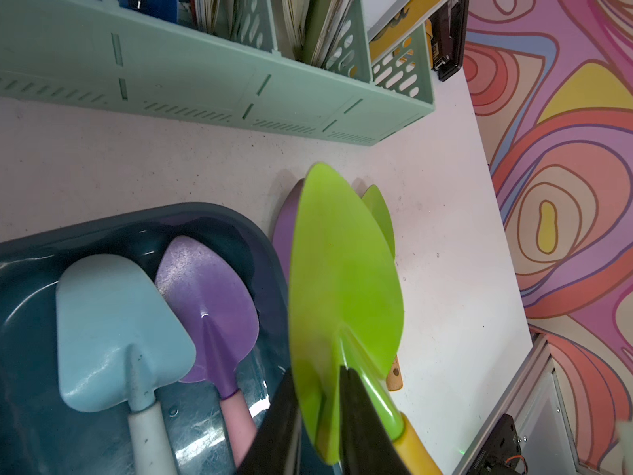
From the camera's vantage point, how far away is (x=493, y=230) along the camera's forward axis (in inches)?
18.25

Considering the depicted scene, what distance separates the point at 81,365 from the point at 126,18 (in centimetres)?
17.8

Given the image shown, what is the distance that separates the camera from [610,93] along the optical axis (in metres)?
0.376

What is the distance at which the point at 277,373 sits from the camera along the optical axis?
0.738 ft

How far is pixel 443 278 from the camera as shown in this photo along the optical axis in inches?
14.78

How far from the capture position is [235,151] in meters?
0.232

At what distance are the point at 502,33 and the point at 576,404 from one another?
0.681 meters

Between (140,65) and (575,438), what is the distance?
0.893m

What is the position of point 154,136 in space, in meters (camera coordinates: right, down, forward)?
(-0.122, -0.071, 0.200)

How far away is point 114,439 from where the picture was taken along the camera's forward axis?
176 mm

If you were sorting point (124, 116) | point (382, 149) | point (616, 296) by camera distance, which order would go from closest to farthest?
point (124, 116) → point (382, 149) → point (616, 296)

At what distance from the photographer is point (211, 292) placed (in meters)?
0.204

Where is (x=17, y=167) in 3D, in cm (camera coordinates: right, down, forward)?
(-18.0, -3.9, 16.0)

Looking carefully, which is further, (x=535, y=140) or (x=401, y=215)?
(x=535, y=140)

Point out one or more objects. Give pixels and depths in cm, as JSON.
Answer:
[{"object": "pink handle", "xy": [237, 425], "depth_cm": 19.8}, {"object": "light blue shovel", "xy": [119, 329], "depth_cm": 16.9}]

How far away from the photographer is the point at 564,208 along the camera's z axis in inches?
17.95

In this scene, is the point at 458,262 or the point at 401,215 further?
the point at 458,262

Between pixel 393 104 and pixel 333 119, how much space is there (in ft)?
0.177
